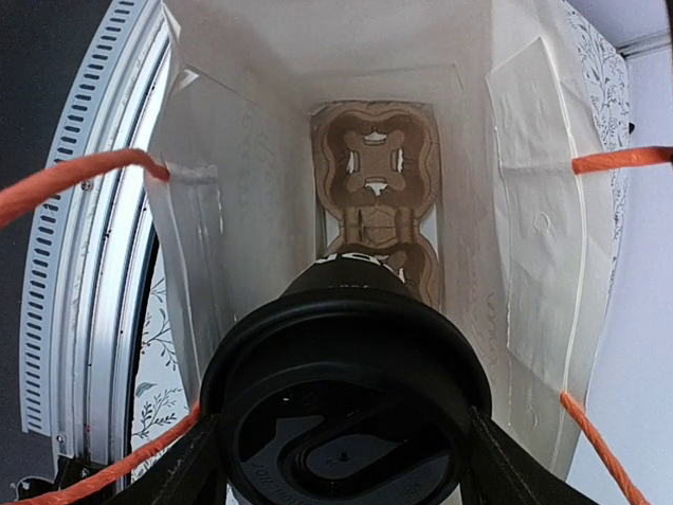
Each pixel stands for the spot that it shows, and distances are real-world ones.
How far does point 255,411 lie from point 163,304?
0.272 m

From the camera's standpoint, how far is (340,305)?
0.282 feet

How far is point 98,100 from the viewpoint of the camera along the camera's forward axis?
0.897ft

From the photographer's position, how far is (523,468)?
0.061 m

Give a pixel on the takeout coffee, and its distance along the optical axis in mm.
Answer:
[347,413], 84 mm

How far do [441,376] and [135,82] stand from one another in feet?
1.163

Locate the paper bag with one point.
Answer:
[252, 136]

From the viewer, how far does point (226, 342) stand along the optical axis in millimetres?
91

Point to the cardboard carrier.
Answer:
(373,179)

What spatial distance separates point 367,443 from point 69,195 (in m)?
0.338

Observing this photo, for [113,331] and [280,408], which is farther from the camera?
[113,331]

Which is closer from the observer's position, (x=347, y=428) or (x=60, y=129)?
(x=347, y=428)

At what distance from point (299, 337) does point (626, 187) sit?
73.6cm

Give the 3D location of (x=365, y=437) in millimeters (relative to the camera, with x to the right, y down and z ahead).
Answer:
(7, 48, 85)

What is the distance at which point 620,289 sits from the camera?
1.738 ft

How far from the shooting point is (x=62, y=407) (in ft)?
0.923

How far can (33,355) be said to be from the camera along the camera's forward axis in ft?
0.883

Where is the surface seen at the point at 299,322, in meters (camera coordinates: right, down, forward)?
(-0.009, 0.017, 0.088)

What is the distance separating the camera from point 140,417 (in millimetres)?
311

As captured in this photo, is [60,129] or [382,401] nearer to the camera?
[382,401]
